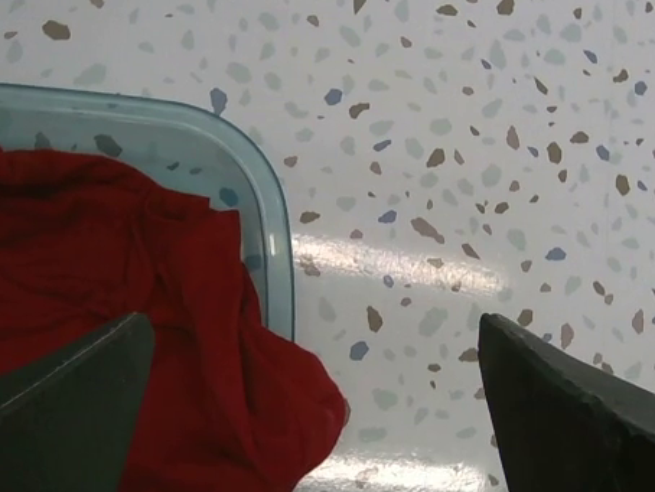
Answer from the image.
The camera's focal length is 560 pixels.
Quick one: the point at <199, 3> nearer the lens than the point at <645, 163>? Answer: Yes
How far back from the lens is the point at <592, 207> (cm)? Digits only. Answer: 47.5
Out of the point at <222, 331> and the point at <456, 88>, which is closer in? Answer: point at <222, 331>
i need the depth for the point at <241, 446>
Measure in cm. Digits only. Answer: 30.1
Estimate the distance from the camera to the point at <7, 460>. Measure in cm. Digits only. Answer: 8.6
